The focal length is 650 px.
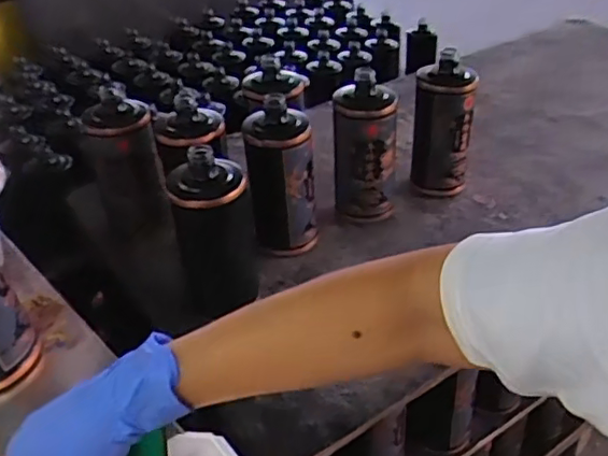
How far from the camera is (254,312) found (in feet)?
1.300

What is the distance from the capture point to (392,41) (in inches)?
58.47

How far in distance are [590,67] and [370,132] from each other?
72.9 centimetres

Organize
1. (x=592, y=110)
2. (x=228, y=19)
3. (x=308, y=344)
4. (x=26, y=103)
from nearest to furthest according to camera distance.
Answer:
1. (x=308, y=344)
2. (x=592, y=110)
3. (x=26, y=103)
4. (x=228, y=19)

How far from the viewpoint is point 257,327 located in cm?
38.9

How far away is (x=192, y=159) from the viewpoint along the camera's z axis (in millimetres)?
631

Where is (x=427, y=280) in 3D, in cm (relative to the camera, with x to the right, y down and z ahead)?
(7.2, 3.0, 37.1)

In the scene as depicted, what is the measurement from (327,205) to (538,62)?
2.090ft

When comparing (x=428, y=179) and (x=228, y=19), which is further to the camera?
(x=228, y=19)

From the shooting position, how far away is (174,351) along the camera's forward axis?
0.394 m

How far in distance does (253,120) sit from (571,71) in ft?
2.575

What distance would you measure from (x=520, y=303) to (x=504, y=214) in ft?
1.886

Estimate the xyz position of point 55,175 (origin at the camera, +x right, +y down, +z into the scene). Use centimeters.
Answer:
(-41.9, -8.8, 110.7)

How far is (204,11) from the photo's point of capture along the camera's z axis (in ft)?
5.558

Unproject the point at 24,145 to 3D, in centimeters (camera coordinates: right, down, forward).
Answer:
(-49.3, -14.5, 115.9)

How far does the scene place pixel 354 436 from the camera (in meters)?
0.588

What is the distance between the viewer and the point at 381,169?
2.588 feet

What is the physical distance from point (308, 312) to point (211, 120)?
0.421 m

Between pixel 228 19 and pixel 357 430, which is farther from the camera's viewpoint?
pixel 228 19

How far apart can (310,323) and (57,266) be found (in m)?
0.840

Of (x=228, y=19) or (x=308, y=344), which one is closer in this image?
(x=308, y=344)

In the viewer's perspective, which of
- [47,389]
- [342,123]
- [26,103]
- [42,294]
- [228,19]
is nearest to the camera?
[47,389]

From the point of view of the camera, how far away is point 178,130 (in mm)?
725
